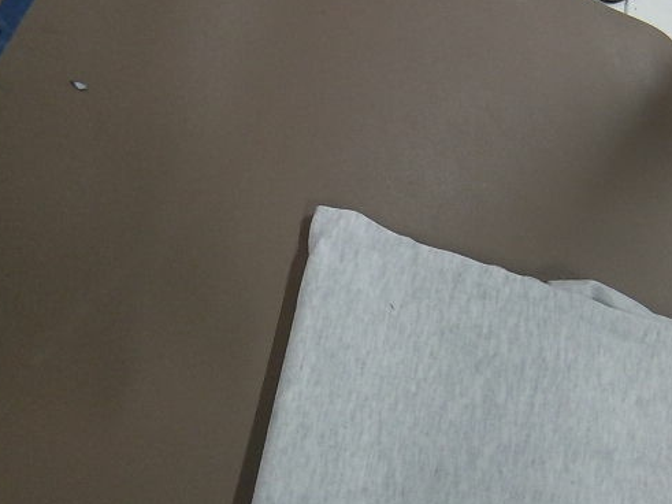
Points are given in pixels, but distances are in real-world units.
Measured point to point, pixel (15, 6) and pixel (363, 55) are 158mm apart.
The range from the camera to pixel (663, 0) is 632mm.
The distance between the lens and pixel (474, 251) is 314mm.
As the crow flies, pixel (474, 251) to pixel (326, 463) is 128mm.
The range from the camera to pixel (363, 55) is 326mm.
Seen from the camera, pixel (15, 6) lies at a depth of 265mm.
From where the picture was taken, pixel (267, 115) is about 294mm away.
